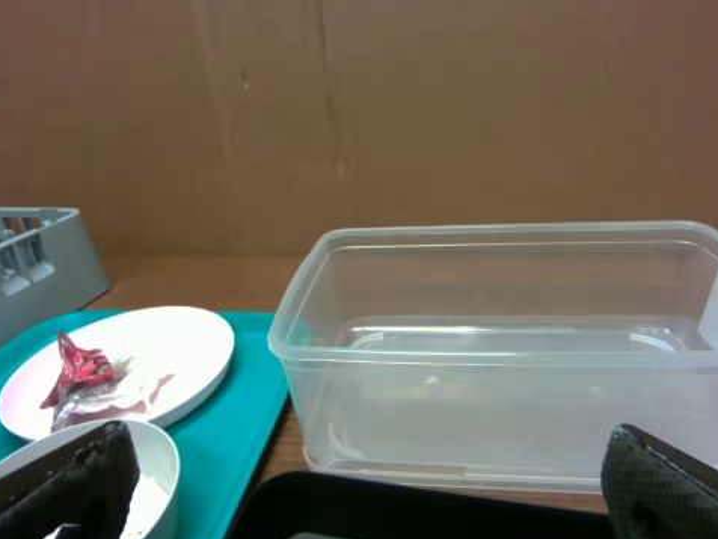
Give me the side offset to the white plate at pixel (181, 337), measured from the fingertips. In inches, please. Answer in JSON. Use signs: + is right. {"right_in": -7.1}
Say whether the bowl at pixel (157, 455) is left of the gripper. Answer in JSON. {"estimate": true}
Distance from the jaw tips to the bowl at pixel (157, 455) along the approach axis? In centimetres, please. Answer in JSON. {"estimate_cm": 15.5}
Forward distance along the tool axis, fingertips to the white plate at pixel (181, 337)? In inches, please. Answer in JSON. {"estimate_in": 13.0}
